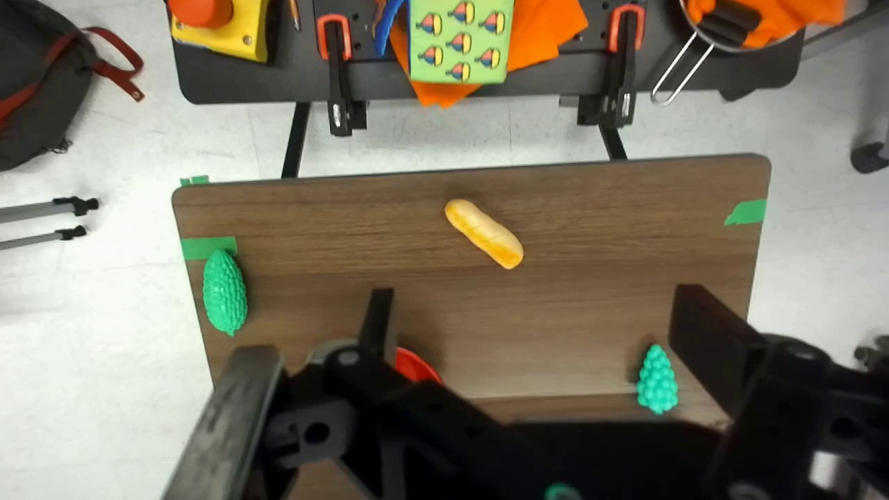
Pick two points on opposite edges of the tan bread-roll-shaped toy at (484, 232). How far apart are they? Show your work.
True size ≈ 9.7 cm
Endpoints: (448, 203), (521, 261)
Apparent size = √((521 - 448)² + (261 - 203)²) = 93 px
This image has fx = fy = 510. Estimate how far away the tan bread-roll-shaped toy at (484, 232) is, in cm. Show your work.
Distance from the camera = focal length × true size / apparent size = 510 × 9.7 / 93 = 53.2 cm
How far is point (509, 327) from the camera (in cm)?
58.8
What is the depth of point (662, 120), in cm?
116.6
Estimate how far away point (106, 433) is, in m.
1.506
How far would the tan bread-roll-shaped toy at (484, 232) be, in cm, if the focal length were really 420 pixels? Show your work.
Distance from the camera = focal length × true size / apparent size = 420 × 9.7 / 93 = 43.8 cm
